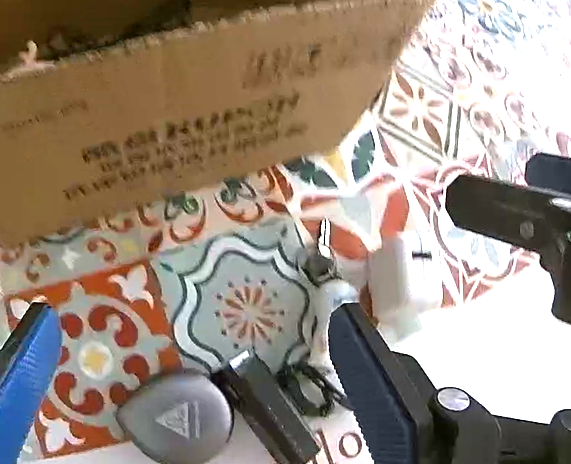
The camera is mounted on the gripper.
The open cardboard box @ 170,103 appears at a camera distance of 170mm.
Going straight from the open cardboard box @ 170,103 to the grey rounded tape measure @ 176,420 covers 151mm.
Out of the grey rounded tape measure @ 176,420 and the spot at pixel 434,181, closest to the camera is the grey rounded tape measure @ 176,420.
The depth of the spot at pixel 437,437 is 77mm.
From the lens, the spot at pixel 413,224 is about 309mm away.
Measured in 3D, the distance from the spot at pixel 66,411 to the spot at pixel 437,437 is 215mm.
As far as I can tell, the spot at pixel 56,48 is 264mm from the camera.
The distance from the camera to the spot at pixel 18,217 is 204mm.
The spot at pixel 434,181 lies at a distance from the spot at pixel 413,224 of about 43mm.
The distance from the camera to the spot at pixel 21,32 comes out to 248mm.
